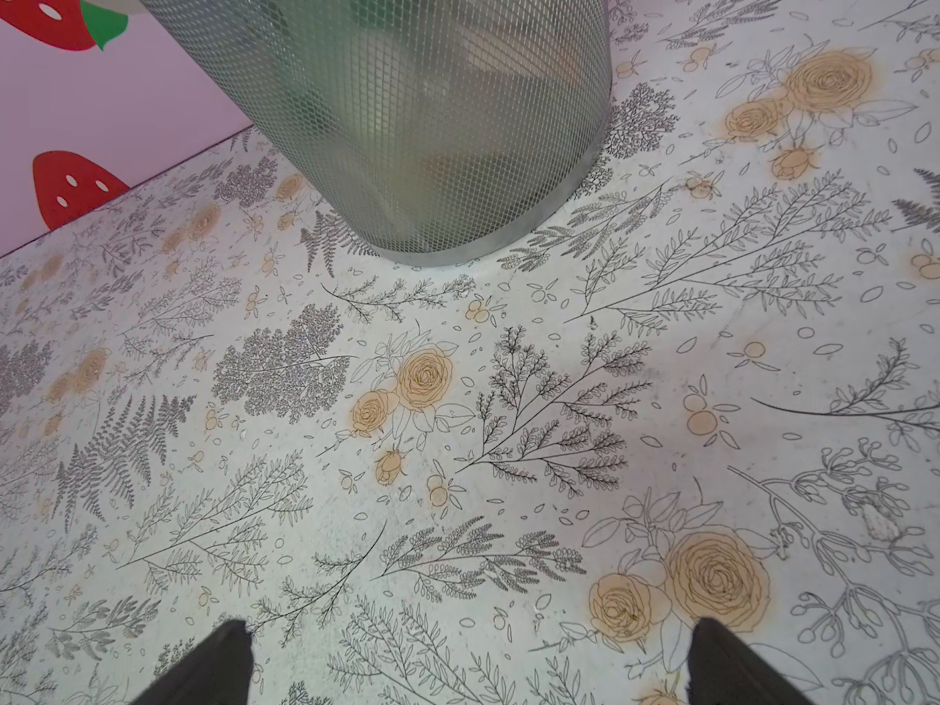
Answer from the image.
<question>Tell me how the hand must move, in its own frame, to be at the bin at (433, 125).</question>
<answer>Left 0.020 m / up 0.099 m / forward 0.188 m</answer>
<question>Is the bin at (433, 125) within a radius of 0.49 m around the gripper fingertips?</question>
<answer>Yes</answer>
